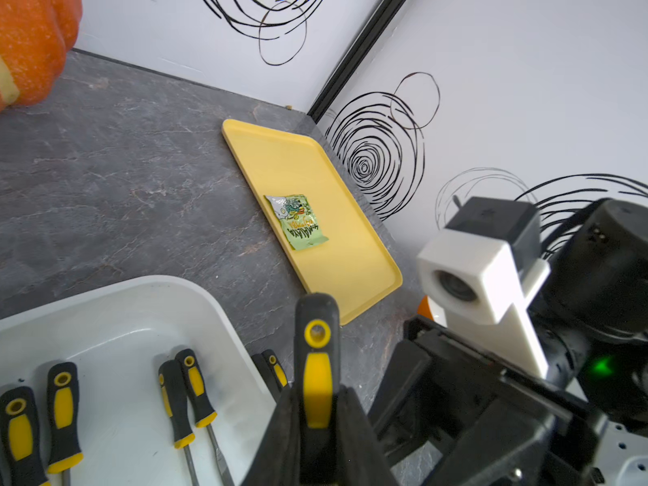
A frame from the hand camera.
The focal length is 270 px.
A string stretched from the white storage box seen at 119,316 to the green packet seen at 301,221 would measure 0.293 m.
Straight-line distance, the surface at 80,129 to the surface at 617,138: 0.816 m.
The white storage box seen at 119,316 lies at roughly 0.204 m from the camera.
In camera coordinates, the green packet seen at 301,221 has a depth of 0.458 m.
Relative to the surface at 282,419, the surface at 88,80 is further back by 0.269 m.
